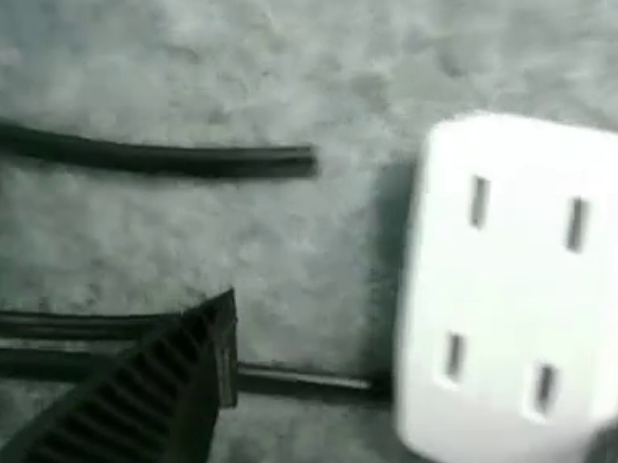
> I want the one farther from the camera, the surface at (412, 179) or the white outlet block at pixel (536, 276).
The surface at (412, 179) is further away.
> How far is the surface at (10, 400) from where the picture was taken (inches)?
Somewhere near 5.5 inches.
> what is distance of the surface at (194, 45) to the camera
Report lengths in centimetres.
Looks like 11.3 centimetres.
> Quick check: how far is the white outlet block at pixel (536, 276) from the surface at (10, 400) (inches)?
Estimated: 4.0 inches.
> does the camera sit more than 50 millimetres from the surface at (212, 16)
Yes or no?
Yes.
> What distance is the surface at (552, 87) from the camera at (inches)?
4.2 inches, roughly.
